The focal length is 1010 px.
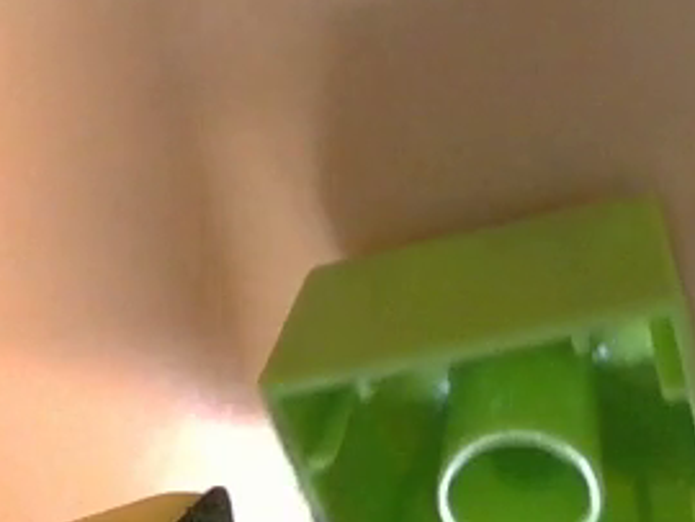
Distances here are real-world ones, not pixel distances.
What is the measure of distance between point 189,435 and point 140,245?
22 mm

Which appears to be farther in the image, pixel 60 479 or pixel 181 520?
pixel 60 479

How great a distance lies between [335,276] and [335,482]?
1.8 cm

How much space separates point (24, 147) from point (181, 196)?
0.01 meters

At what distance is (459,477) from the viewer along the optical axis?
0.08 metres

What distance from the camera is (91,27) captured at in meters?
0.09

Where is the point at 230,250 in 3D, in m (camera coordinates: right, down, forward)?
(-0.011, -0.001, 0.098)

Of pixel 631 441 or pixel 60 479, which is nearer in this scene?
pixel 631 441

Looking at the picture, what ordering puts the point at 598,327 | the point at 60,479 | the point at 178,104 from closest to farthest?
the point at 598,327 < the point at 178,104 < the point at 60,479

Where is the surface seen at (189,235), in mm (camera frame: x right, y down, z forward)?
(-14, -3, 98)

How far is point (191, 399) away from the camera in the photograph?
0.11 metres

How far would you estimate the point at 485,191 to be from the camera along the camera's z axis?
0.09m

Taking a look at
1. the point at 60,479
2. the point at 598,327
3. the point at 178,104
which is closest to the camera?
the point at 598,327

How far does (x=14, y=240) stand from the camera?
101mm

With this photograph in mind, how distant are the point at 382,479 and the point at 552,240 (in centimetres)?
2.5

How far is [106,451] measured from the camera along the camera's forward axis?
0.11 meters

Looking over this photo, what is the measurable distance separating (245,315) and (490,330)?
3.3cm

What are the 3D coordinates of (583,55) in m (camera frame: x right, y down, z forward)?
(0.020, -0.017, 0.083)

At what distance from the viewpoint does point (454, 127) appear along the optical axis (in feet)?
0.29

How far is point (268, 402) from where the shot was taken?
78 mm

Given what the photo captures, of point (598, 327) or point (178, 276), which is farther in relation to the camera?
point (178, 276)

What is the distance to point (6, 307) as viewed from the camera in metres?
0.10
